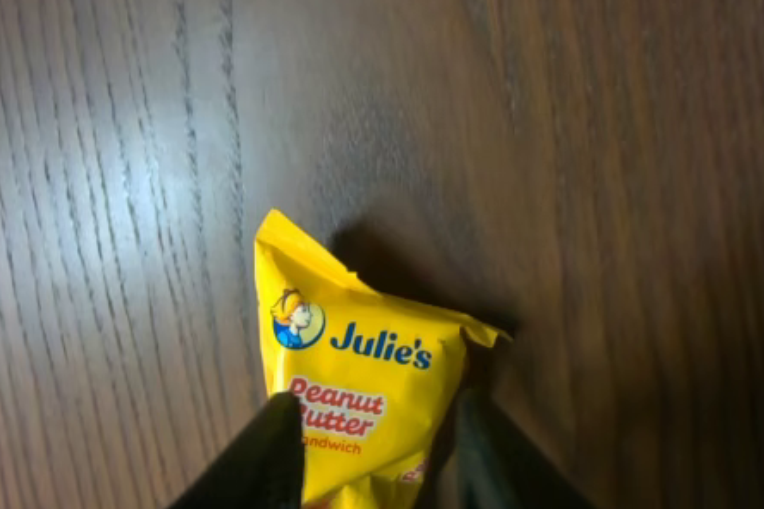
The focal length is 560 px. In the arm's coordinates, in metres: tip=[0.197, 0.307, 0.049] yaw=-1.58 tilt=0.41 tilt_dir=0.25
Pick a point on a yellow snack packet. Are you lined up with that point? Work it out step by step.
Yellow snack packet: at (363, 349)
Going straight down, the gripper lands at: (384, 387)
Gap right in the image: about -0.004 m
Gap up in the image: about 0.008 m
Image right, in the arm's axes = (cos(yaw), sin(yaw)) = (cos(-1.58), sin(-1.58)) = (-0.009, -1.000)
Image up, in the arm's axes = (-sin(yaw), cos(yaw)) = (1.000, -0.009)
Move = gap right * image right + gap up * image up = -0.004 * (-0.009, -1.000) + 0.008 * (1.000, -0.009) = (0.008, 0.004) m
Target = tip + move = (0.197, 0.307) + (0.008, 0.004) = (0.205, 0.311) m
Distance to move = sqrt(0.008^2 + 0.004^2) = 0.009 m
Lined up (within 0.02 m)? 0.009 < 0.02, so yes
